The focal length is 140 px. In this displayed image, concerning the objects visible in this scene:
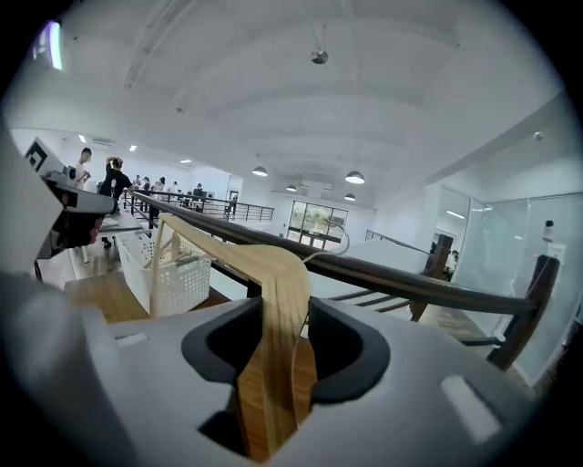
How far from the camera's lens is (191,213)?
69.5 cm

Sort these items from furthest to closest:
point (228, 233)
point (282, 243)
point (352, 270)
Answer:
point (228, 233) > point (282, 243) > point (352, 270)

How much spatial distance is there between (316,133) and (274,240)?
424.8cm

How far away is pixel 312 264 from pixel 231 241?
36.1 centimetres

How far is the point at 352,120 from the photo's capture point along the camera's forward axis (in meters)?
2.609

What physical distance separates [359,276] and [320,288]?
1.766m

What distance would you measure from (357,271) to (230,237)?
19.78 inches

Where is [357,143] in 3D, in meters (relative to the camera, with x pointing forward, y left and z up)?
(3.387, -2.041, 2.555)

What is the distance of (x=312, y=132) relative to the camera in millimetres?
3503

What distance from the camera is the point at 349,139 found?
10.913 feet

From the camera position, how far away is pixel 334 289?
186.2cm

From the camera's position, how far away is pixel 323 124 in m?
3.056

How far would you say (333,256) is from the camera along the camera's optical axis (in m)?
0.417

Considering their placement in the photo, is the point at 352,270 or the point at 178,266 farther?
the point at 352,270

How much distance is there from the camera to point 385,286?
345 millimetres

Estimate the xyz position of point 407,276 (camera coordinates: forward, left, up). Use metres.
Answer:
(0.322, -0.357, -0.138)

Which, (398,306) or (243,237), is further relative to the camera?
(398,306)
